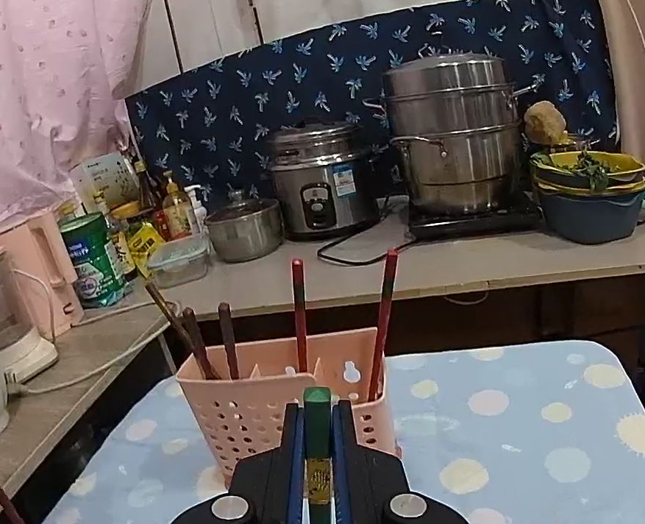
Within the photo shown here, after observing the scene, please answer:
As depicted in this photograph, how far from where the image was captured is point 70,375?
0.63 meters

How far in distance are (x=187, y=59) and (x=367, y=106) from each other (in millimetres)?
625

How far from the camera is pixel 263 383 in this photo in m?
0.37

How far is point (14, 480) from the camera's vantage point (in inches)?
15.98

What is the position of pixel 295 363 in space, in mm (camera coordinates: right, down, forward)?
(-26, 98, 433)

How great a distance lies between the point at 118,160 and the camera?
1.33 meters

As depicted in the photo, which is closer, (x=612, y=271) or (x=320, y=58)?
(x=612, y=271)

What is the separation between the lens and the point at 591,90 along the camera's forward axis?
974 mm

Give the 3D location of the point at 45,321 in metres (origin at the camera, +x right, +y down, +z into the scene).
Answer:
(-0.532, 0.103, 0.757)

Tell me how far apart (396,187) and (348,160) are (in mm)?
325

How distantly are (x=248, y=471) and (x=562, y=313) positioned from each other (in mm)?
909

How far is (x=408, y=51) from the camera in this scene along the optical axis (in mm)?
1132

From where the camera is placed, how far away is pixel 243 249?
106.4 cm

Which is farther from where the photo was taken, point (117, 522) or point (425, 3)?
point (425, 3)

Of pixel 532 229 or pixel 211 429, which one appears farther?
pixel 532 229

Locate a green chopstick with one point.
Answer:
(319,519)

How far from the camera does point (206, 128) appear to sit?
133.9 cm

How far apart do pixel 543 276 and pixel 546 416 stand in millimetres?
327
